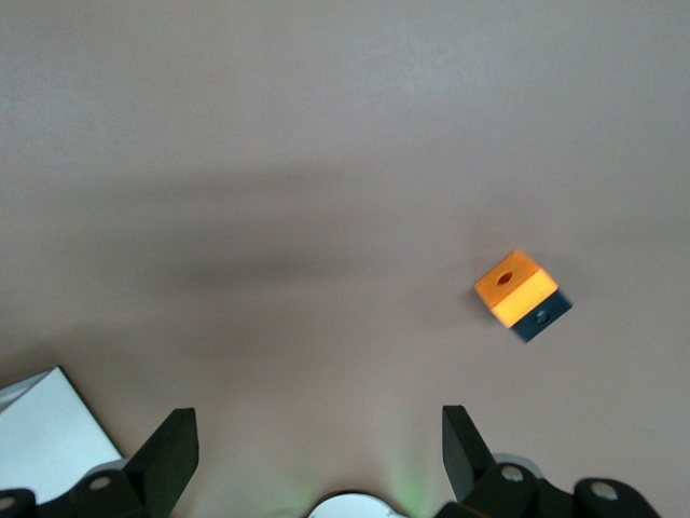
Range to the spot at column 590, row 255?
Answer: 535mm
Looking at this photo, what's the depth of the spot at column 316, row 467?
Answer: 654mm
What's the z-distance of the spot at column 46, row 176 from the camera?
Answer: 503mm
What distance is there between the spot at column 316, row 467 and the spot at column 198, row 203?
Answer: 442mm
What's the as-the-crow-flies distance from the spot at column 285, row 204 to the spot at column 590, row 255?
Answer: 396mm
